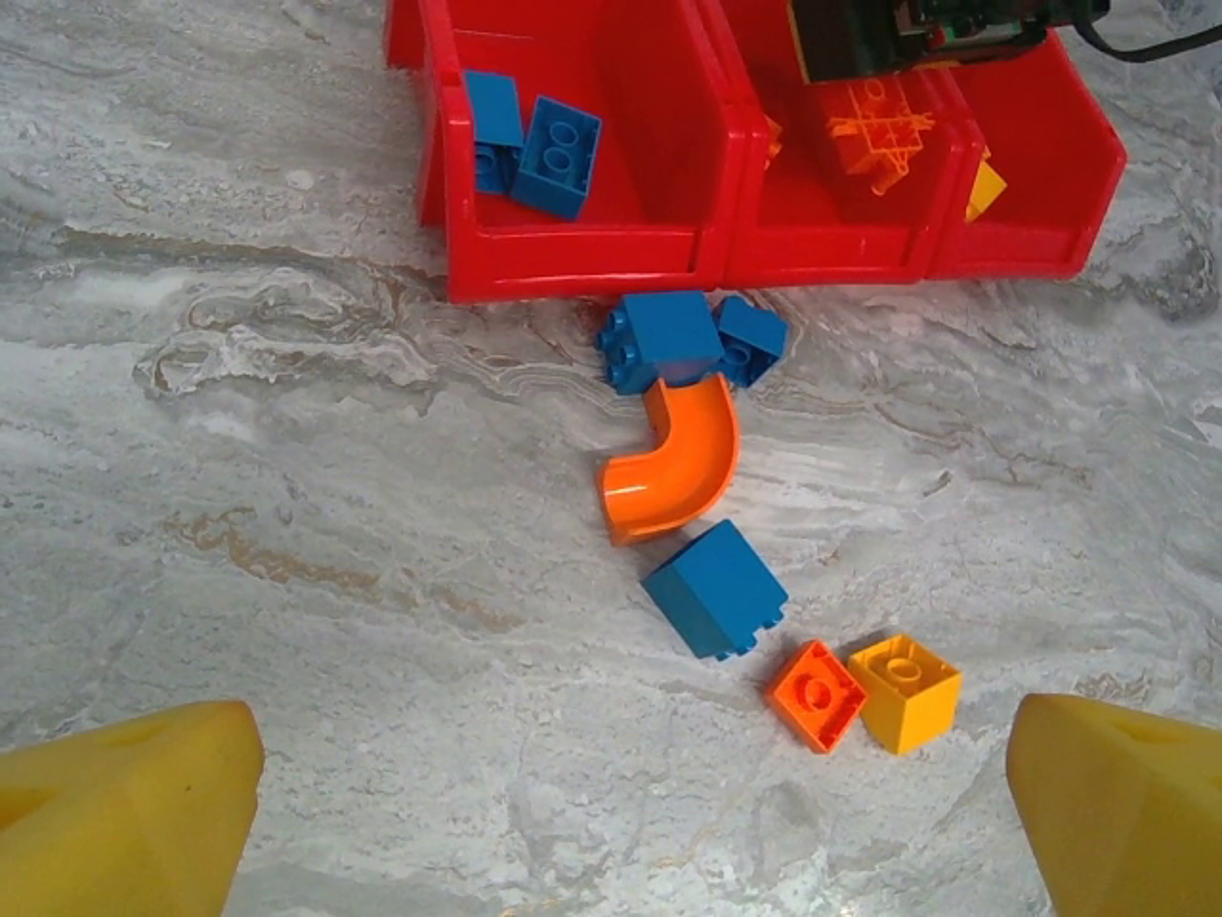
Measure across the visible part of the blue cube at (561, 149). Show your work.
Real size: about 5.1 cm
Edge pixels: (544, 210), (573, 107)
Apparent size = sqrt((573 - 544)^2 + (210 - 107)^2) = 107 px
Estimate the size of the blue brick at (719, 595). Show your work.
Real size: about 4.3 cm
Edge pixels: (683, 548), (755, 642)
Apparent size = sqrt((755 - 683)^2 + (642 - 548)^2) = 118 px
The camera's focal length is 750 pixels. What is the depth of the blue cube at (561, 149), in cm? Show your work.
Depth = focal length * real size / apparent size = 750 * 5.1 / 107 = 35.7 cm
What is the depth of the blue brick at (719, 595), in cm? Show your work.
Depth = focal length * real size / apparent size = 750 * 4.3 / 118 = 27.3 cm
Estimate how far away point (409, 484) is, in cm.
28.1
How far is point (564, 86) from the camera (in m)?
0.381
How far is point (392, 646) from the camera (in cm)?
25.8
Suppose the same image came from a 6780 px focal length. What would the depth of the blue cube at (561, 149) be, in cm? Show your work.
Depth = focal length * real size / apparent size = 6780 * 5.1 / 107 = 323.2 cm
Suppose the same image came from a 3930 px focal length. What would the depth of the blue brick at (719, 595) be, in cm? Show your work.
Depth = focal length * real size / apparent size = 3930 * 4.3 / 118 = 143.2 cm
